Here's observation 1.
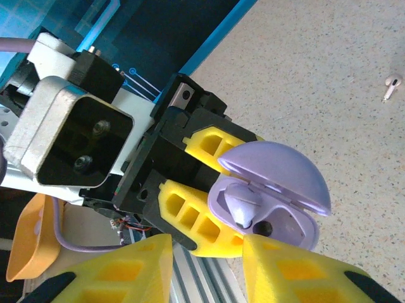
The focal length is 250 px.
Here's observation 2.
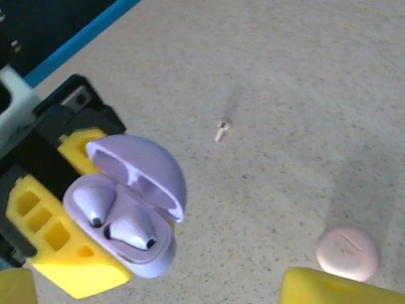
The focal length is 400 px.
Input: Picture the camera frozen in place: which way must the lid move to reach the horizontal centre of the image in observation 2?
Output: Right
